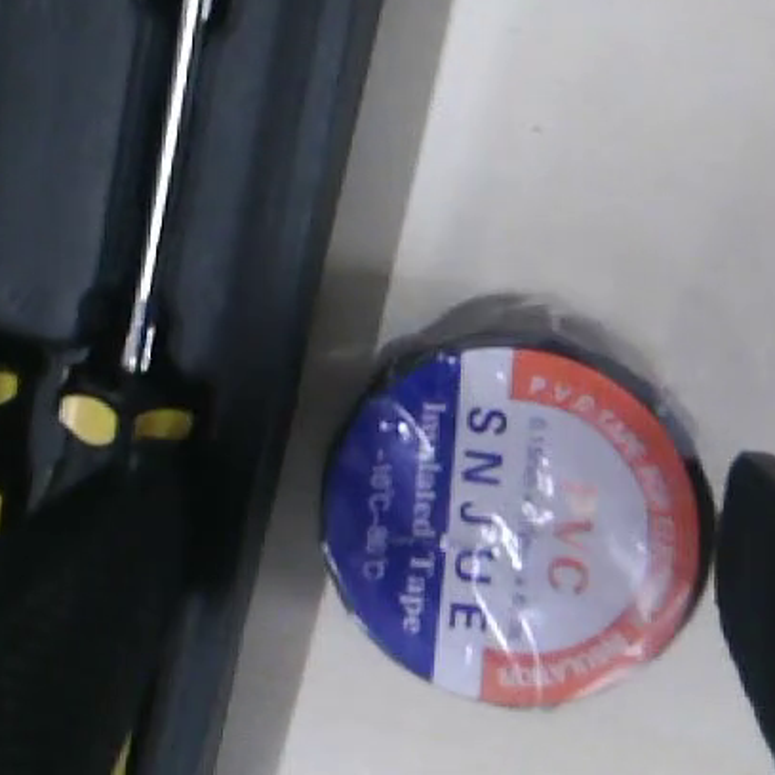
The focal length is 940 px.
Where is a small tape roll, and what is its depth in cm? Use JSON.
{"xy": [516, 507], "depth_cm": 11.7}
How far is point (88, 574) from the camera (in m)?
0.090
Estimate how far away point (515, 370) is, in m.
0.112
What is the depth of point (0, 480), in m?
0.127
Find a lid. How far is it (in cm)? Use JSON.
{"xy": [317, 147], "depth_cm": 10.7}
